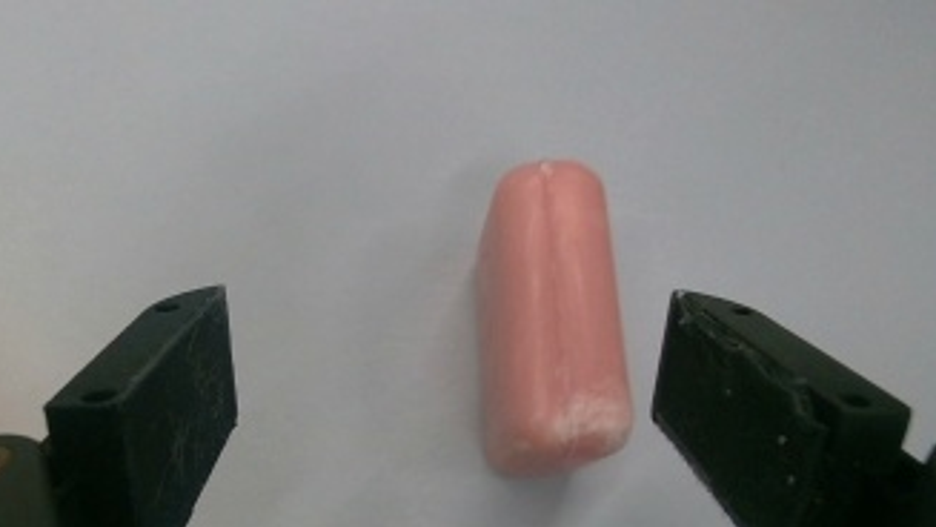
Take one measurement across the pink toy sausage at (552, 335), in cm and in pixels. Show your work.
Actual size ~ 7.8 cm
Opposite edges: (542, 161), (560, 470)
Apparent size = sqrt((560 - 542)**2 + (470 - 161)**2) = 310 px
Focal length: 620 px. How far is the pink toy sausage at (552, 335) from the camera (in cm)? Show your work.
Distance = focal length * actual size / apparent size = 620 * 7.8 / 310 = 15.6 cm
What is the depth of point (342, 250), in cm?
21.1
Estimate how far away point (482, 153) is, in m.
0.22
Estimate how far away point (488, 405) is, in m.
0.18
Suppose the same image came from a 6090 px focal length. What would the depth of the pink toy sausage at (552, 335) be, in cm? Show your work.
Distance = focal length * actual size / apparent size = 6090 * 7.8 / 310 = 153.2 cm
